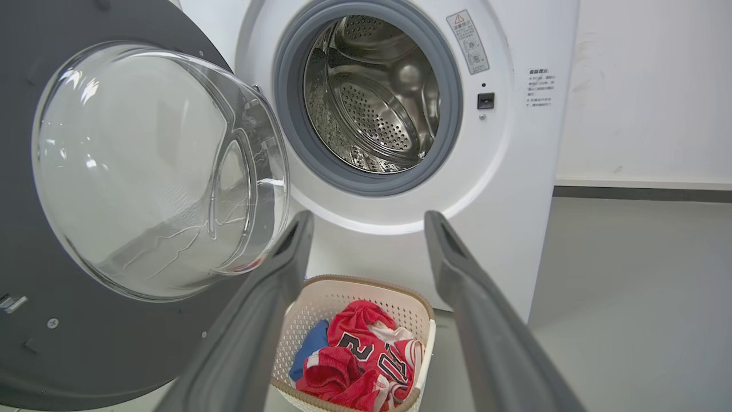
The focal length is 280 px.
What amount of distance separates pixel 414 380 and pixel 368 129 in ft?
2.262

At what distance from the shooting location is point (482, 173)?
451 mm

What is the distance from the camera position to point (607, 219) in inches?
32.85

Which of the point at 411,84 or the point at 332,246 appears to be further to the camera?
the point at 411,84

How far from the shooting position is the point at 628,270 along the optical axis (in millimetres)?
668

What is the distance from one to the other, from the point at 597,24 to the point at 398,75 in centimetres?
53.6

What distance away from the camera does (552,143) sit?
376mm

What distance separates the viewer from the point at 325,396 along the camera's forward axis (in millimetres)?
465

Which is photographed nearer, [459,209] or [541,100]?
[541,100]

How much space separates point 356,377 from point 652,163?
1.042m

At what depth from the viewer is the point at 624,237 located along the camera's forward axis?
76.2cm

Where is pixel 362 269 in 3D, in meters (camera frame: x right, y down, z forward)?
(0.000, 0.157, 0.665)

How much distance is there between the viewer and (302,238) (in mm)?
96

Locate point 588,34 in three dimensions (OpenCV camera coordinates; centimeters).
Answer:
(60.5, -45.1, 72.7)

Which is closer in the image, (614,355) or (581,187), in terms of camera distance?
(614,355)

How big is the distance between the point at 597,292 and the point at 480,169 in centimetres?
48.1

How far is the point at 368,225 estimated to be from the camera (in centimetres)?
60.1
